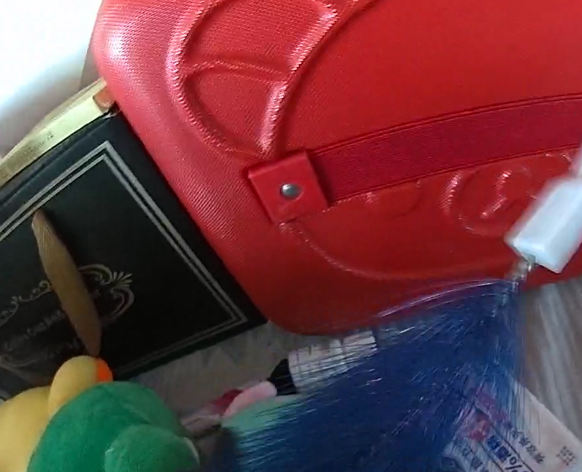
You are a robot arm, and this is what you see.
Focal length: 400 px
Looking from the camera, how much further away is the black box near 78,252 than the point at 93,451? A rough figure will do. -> 8 centimetres
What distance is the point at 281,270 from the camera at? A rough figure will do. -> 19 centimetres
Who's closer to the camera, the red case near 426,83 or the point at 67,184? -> the red case near 426,83
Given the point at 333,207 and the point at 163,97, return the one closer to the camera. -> the point at 163,97
